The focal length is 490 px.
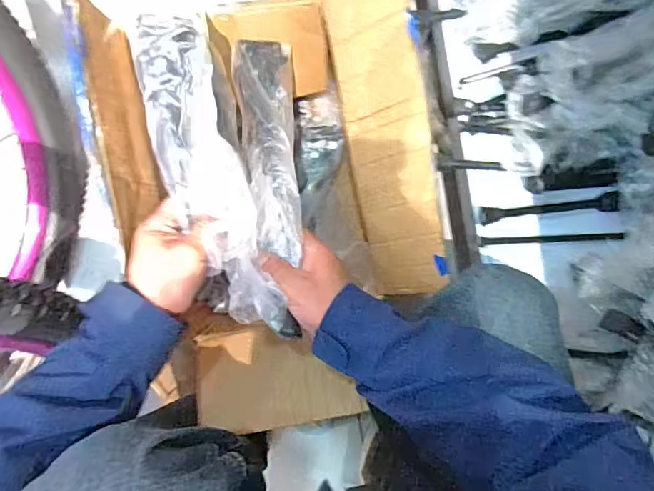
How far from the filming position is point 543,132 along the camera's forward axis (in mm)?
550

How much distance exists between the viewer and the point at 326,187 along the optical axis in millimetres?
750

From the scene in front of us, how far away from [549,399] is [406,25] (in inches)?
15.72

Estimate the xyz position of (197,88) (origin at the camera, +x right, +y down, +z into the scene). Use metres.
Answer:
(-0.121, -0.149, 0.476)

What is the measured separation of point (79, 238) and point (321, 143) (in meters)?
0.393

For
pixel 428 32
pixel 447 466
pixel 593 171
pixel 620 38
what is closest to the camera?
pixel 447 466

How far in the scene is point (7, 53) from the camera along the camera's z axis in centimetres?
59.0

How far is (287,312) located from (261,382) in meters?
0.158

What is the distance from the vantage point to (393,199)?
56.5 cm

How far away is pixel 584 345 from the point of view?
1.929ft

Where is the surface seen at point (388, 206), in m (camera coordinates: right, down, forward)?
(0.073, -0.045, 0.573)

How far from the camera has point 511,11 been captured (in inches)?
21.97

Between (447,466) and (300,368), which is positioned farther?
(300,368)

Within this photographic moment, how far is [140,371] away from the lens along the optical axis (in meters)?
0.425

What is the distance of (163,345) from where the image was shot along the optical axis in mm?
438

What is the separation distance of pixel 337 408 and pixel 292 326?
16.5 centimetres

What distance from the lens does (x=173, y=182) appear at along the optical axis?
0.475 m

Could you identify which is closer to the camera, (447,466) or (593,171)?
(447,466)

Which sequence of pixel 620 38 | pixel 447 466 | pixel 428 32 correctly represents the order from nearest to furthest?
pixel 447 466, pixel 620 38, pixel 428 32

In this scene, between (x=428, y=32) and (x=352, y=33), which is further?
(x=428, y=32)

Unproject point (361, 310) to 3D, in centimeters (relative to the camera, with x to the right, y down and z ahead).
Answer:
(3.2, 5.9, 44.3)

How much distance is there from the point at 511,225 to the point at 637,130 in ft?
0.577

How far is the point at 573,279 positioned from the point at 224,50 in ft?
1.706
